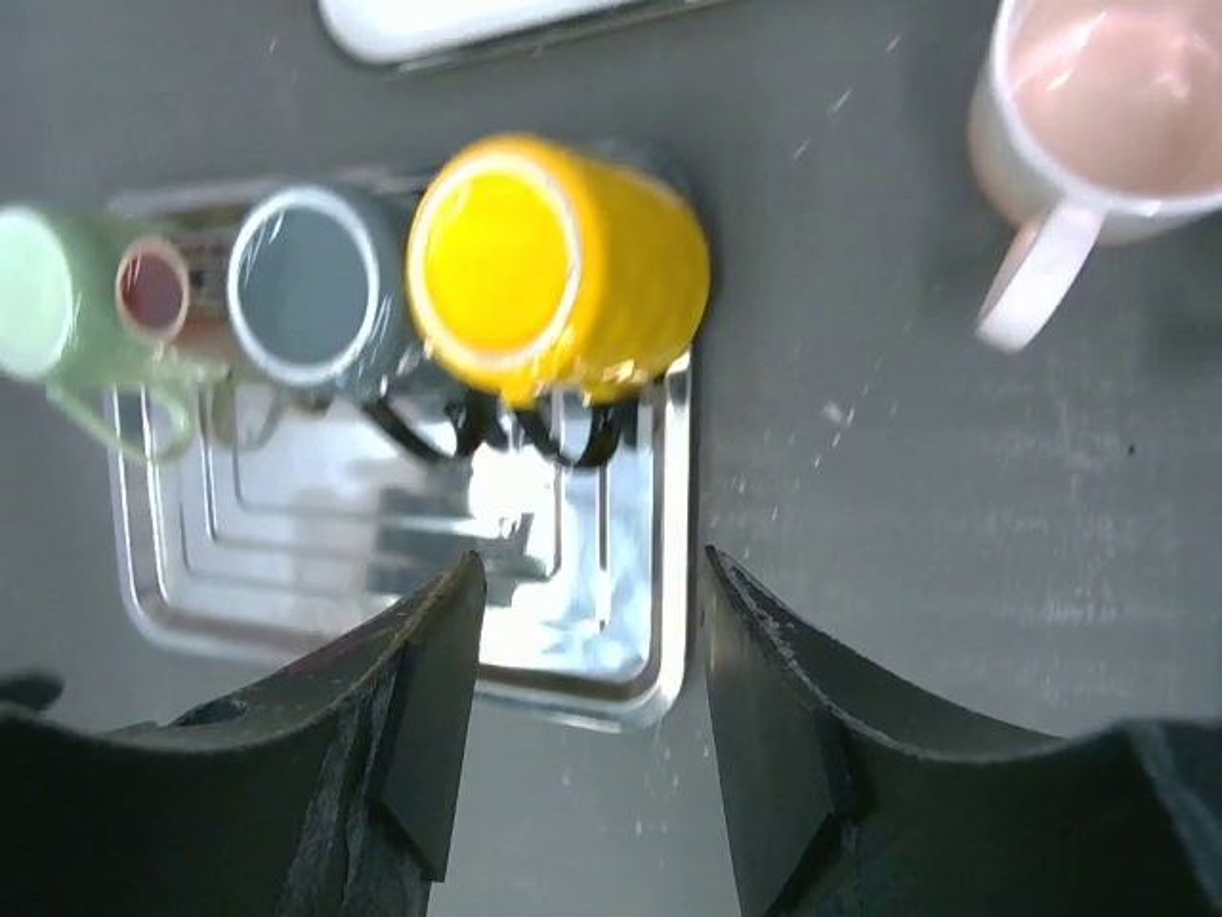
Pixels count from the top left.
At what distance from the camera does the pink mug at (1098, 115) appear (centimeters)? about 26 cm
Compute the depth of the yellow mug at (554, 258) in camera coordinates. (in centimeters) about 24 cm
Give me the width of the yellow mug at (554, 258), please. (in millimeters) about 114 mm
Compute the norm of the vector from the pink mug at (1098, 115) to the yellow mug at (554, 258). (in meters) about 0.20 m
